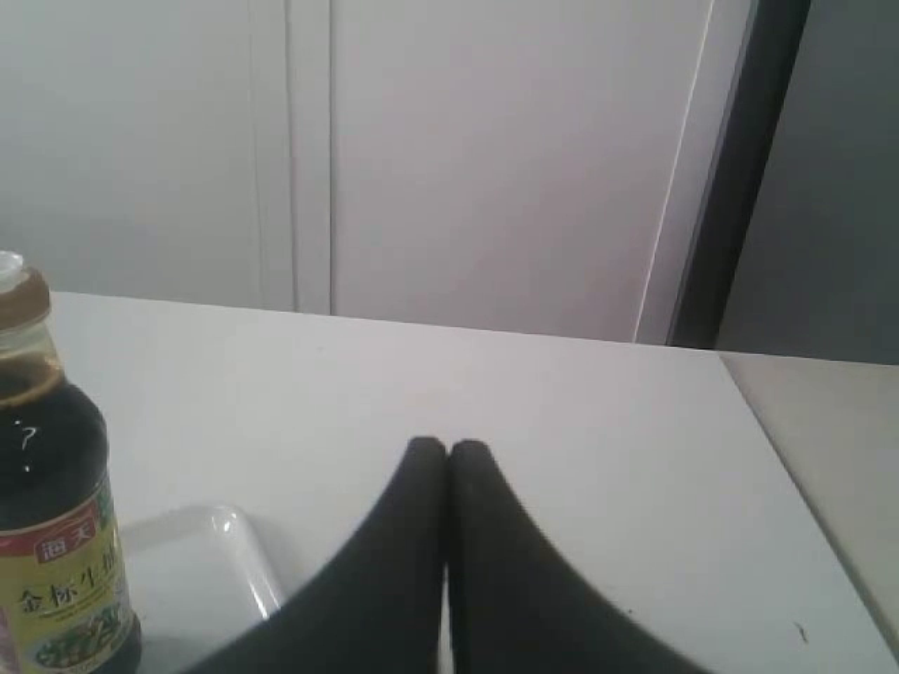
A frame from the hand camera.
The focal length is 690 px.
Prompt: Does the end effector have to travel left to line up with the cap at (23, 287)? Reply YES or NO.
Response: YES

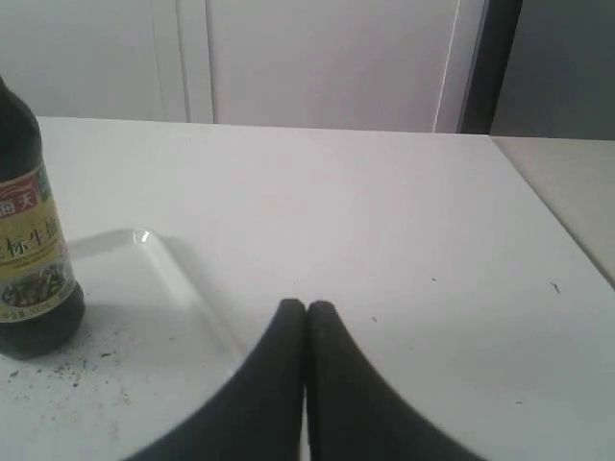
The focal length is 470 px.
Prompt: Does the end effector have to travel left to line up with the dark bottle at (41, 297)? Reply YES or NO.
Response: YES

